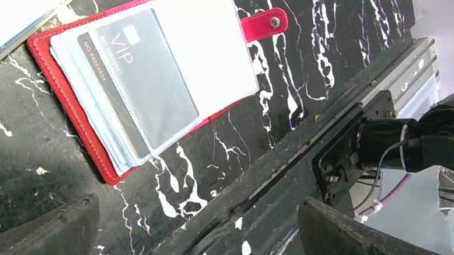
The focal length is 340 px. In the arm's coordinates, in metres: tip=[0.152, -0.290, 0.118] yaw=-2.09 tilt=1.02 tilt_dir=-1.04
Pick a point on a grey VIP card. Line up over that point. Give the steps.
Grey VIP card: pixel (134, 48)
Spot straight below the gripper: (107, 185)
Gap right in the picture ≈ 0.015 m
Gap up in the picture ≈ 0.090 m
Picture right, in the arm's axes = (cos(yaw), sin(yaw)) = (cos(-2.09), sin(-2.09)) = (-0.496, -0.868)
Picture up, in the arm's axes = (-sin(yaw), cos(yaw)) = (0.868, -0.496)
Move = gap right × picture right + gap up × picture up = 0.015 × (-0.496, -0.868) + 0.090 × (0.868, -0.496) = (0.071, -0.058) m
Goal = tip + move = (0.152, -0.290) + (0.071, -0.058) = (0.223, -0.348) m
Length of the move = √(0.071² + (-0.058)²) = 0.092 m
Already lined up (within 0.02 m)? 0.092 ≥ 0.02, so no
